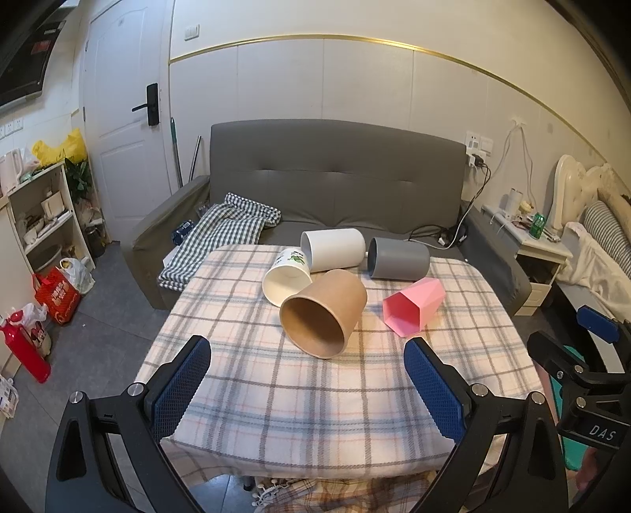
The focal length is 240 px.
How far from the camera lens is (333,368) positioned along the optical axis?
0.894ft

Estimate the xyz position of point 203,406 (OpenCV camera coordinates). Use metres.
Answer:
(-0.114, 0.150, 0.220)

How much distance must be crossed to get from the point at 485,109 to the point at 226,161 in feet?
4.112

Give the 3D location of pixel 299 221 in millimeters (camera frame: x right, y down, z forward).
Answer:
(-31, -209, 1033)

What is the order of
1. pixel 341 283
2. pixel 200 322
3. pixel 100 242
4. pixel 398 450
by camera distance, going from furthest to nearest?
pixel 100 242, pixel 200 322, pixel 341 283, pixel 398 450

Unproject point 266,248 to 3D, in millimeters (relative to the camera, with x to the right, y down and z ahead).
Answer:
(-82, -45, 484)

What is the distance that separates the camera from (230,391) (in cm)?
24.0

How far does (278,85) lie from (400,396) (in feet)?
3.747

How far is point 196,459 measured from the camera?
183mm

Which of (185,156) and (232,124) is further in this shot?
(185,156)

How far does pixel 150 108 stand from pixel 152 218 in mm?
741

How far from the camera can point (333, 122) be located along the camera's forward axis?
84.8 centimetres

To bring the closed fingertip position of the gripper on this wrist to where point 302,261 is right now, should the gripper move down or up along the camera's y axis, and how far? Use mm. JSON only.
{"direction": "up", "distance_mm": 47}

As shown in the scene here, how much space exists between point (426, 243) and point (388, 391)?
82.2 centimetres

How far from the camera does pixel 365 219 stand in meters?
0.991

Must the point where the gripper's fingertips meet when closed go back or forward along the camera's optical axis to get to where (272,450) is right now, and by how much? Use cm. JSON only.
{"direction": "forward", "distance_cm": 5.7}

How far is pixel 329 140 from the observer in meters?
0.870

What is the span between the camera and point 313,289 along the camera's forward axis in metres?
0.267

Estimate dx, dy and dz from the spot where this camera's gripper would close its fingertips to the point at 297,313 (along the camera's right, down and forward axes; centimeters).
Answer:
(-1.2, 1.9, 17.1)

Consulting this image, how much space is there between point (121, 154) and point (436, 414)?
176.4cm

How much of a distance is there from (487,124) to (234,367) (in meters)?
1.338

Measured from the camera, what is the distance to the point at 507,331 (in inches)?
11.97

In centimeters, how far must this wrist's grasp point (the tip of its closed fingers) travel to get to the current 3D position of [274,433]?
15.2

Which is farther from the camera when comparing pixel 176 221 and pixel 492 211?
pixel 492 211

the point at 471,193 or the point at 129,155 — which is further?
the point at 129,155

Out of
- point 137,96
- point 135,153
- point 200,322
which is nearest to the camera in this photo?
point 200,322

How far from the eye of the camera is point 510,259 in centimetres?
61.2
